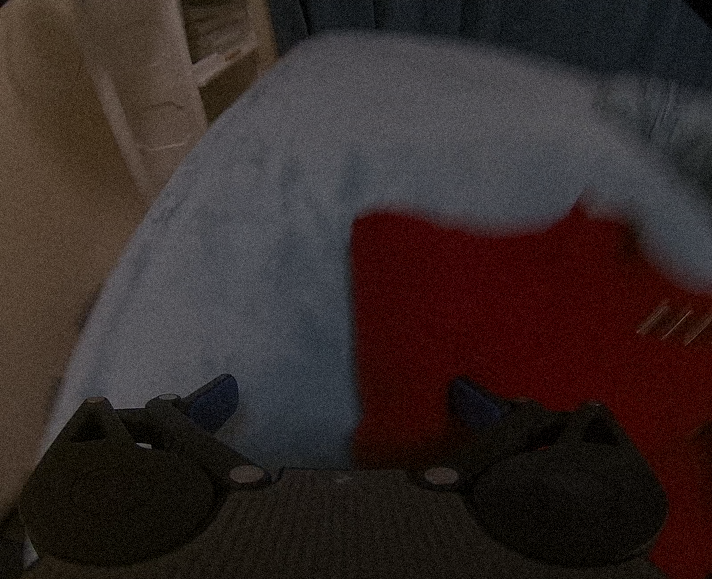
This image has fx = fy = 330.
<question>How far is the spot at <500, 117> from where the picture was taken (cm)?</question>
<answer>Around 45.5 cm</answer>
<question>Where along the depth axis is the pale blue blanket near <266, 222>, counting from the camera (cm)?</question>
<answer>Around 28.1 cm</answer>
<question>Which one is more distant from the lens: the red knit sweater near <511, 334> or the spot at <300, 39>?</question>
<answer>The spot at <300, 39></answer>
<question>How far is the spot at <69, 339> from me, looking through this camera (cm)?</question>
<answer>Around 56.3 cm</answer>
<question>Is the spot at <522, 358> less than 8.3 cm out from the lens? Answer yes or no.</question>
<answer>No</answer>
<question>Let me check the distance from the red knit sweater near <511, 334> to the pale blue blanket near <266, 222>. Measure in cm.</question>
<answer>Around 21.6 cm</answer>
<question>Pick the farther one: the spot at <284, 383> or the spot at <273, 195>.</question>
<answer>The spot at <273, 195></answer>
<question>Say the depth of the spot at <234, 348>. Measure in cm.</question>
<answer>Around 20.9 cm</answer>
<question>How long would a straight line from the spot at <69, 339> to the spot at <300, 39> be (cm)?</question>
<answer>Around 111.0 cm</answer>
